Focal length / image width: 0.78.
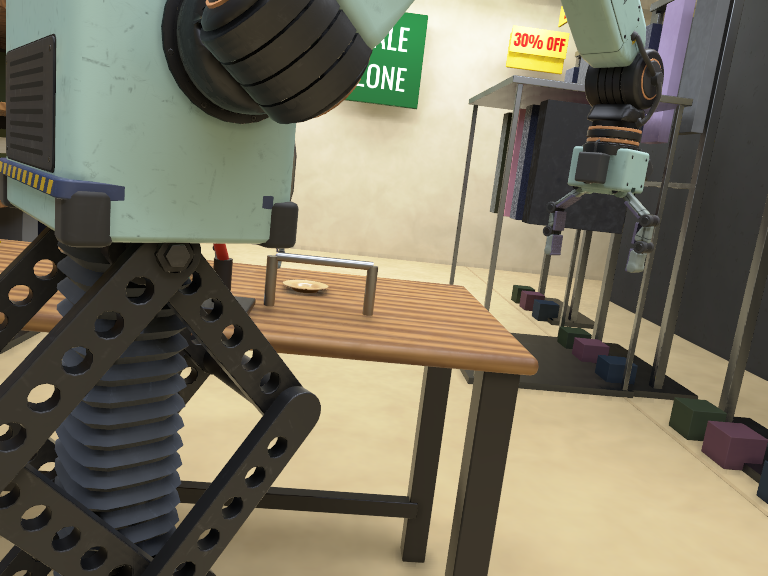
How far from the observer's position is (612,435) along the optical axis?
299.7 centimetres

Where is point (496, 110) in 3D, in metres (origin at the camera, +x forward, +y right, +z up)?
(7.881, 1.465, 2.311)

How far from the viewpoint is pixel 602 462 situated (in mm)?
2680

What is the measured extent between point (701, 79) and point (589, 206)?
92.6 cm

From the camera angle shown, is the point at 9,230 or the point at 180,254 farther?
the point at 9,230

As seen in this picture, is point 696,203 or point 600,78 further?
point 696,203

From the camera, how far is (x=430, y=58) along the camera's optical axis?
7.701 metres

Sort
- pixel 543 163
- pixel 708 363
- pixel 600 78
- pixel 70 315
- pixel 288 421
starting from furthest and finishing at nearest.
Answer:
1. pixel 708 363
2. pixel 543 163
3. pixel 600 78
4. pixel 288 421
5. pixel 70 315

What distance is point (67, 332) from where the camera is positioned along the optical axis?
484 millimetres

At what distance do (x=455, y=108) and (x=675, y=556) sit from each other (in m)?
6.649

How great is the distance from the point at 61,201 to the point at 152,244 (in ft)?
0.259

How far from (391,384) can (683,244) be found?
1888 mm

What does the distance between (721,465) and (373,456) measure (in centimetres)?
161.6

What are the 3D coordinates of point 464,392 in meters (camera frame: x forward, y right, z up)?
(3.360, 0.447, -0.580)

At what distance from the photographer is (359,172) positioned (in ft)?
25.996

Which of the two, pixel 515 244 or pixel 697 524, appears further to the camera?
pixel 515 244

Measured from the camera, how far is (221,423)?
2627mm

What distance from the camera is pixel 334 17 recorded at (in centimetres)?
41.4

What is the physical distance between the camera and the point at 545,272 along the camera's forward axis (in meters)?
6.201

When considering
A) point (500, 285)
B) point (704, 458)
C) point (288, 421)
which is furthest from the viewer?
point (500, 285)

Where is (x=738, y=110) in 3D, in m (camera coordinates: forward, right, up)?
(4.923, 2.883, 1.444)

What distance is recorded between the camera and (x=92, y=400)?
1.893 feet

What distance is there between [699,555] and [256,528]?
1485 millimetres
